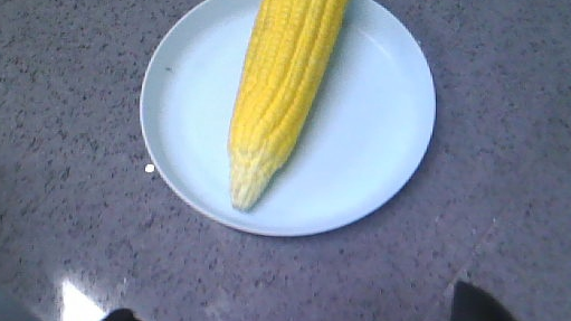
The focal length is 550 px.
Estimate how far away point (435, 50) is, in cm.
37.9
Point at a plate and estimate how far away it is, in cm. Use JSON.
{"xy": [364, 139], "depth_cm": 35.4}
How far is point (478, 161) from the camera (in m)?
0.35
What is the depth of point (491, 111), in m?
0.36
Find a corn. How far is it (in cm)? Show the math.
Position in the image: (300, 17)
Endpoints: (246, 58), (319, 81)
Size in pixels = √((319 − 246)² + (81 − 58)²) = 77 px
Physical size ≈ 4.6 cm
Depth = focal length × physical size / size in pixels = 550 × 4.6 / 77 = 32.9 cm
